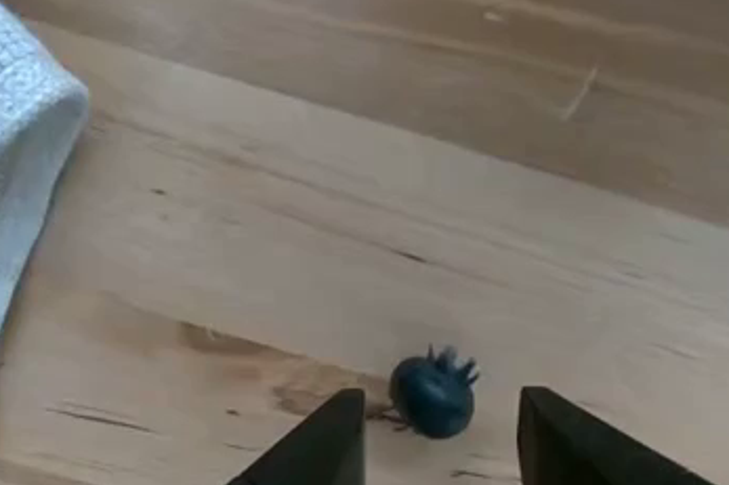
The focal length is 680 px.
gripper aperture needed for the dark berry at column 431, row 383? 1.3 cm.
